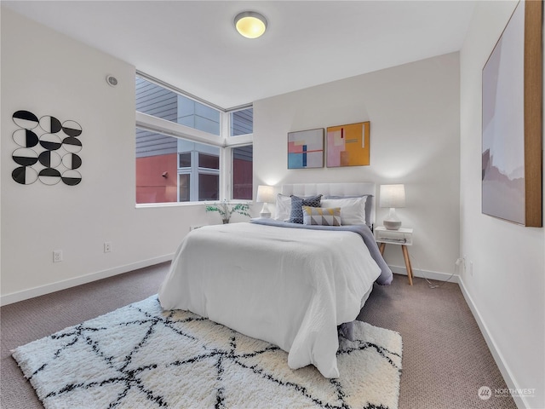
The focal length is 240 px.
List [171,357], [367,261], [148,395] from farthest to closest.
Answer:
1. [367,261]
2. [171,357]
3. [148,395]

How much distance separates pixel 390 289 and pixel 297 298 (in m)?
1.66

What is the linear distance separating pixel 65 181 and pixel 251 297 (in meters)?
2.46

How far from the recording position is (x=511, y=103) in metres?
1.23

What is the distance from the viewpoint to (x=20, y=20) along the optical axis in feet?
7.41

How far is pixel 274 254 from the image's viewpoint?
1.62 metres

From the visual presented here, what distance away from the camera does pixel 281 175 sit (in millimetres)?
4047

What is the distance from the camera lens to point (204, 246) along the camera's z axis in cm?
194

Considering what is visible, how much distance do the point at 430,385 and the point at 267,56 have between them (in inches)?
132

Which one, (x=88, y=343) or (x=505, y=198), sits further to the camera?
(x=88, y=343)

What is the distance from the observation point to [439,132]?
9.46ft

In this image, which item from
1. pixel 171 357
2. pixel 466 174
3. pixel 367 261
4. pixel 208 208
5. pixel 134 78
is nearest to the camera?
pixel 171 357

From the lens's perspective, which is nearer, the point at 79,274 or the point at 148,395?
the point at 148,395

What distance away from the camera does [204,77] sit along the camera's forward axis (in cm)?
346

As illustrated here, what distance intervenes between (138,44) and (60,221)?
2.14 meters

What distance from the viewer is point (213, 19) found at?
7.59ft

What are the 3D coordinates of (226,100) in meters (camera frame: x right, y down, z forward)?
(-0.83, -1.88, 4.32)

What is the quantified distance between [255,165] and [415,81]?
2.65 m

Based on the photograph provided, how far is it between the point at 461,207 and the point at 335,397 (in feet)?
8.32

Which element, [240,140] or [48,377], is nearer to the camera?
[48,377]

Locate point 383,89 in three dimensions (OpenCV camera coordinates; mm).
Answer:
(1490, -1547, 3193)

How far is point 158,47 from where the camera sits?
275 cm

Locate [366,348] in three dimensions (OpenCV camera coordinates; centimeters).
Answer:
(62, 95, 158)
